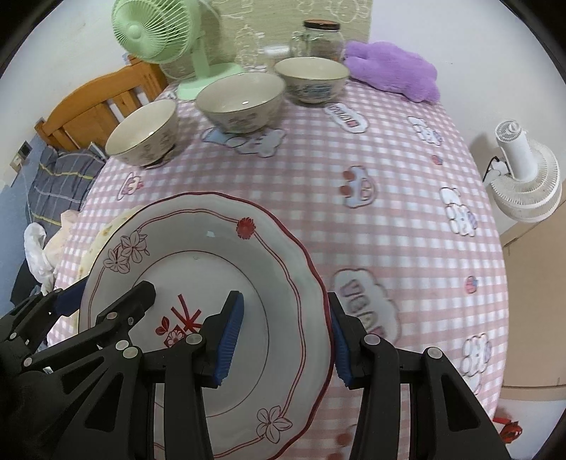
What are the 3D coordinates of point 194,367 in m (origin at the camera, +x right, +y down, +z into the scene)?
(-0.032, 0.045, 0.065)

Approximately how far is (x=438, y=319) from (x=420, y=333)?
0.030m

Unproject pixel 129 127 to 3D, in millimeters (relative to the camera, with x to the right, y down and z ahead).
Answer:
(-247, -188, 254)

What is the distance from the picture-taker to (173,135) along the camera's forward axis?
0.830 ft

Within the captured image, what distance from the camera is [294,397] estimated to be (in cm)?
8.8

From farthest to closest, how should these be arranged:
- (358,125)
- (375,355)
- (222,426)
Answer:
(358,125)
(222,426)
(375,355)

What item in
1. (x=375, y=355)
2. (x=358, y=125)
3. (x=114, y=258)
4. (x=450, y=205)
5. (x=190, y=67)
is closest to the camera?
(x=375, y=355)

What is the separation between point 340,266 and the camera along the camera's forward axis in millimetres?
211

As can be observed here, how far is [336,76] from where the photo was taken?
283 millimetres

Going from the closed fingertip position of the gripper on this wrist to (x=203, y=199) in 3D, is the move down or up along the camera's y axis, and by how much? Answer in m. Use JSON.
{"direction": "up", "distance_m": 0.065}

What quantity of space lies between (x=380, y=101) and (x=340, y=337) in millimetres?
435

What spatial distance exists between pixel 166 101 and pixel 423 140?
42.5cm

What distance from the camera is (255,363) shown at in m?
0.115

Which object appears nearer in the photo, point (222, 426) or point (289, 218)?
point (222, 426)

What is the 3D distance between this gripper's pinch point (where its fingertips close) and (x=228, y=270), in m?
0.040

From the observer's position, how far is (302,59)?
0.959 feet

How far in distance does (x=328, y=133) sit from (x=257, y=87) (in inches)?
5.18

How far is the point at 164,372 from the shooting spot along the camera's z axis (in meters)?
0.062

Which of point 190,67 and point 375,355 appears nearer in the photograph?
point 375,355

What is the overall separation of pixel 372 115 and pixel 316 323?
0.362m

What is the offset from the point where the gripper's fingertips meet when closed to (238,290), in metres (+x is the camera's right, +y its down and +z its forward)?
(-0.028, -0.007, 0.003)

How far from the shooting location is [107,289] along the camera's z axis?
0.400 feet

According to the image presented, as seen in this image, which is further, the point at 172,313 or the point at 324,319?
the point at 172,313

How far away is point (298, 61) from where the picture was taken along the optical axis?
29.3cm

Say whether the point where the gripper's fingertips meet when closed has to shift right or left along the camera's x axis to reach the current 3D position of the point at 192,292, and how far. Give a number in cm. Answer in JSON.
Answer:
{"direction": "left", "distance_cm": 6.1}

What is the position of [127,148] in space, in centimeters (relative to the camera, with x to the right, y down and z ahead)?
(-24.3, -14.9, 25.7)

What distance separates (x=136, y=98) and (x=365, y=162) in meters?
0.745
